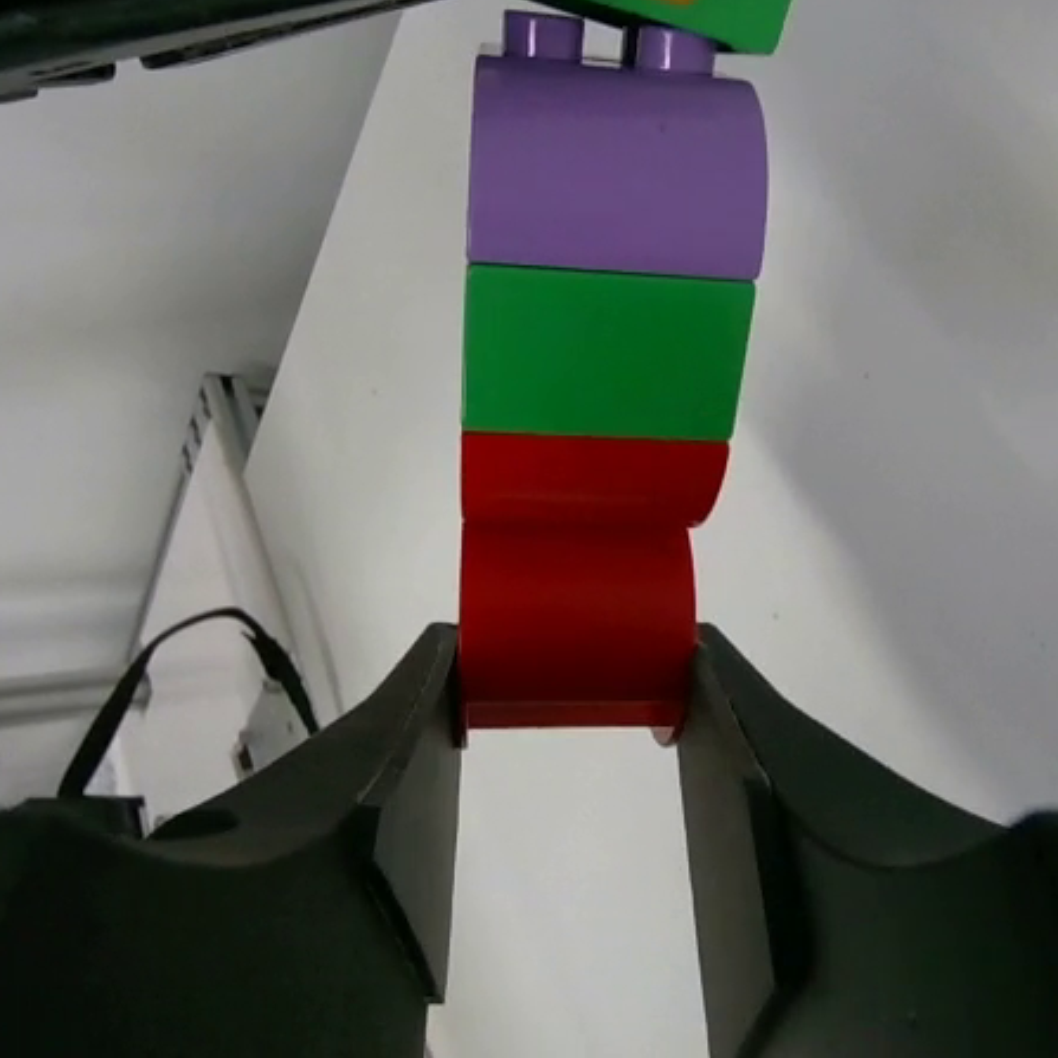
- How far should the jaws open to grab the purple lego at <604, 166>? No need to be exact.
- In reality, the purple lego at <604, 166> is 0.03 m wide.
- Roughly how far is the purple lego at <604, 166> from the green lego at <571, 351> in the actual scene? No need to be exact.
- distance from the purple lego at <604, 166> to the green lego at <571, 351> is roughly 0.02 m
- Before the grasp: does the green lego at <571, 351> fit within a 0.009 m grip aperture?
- no
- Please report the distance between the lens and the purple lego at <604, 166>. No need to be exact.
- The purple lego at <604, 166> sits 0.10 m from the camera.
